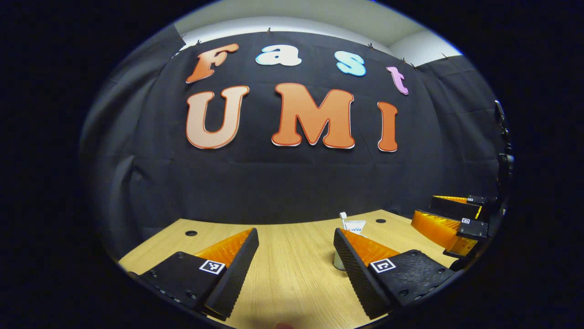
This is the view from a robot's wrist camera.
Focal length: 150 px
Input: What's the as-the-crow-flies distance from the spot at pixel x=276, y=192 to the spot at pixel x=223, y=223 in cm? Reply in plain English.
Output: 26 centimetres
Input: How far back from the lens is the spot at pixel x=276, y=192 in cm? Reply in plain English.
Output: It's roughly 52 centimetres from the lens.
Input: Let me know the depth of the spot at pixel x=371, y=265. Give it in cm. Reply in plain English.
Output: About 7 centimetres.
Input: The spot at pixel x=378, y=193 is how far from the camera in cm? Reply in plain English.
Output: Roughly 58 centimetres.
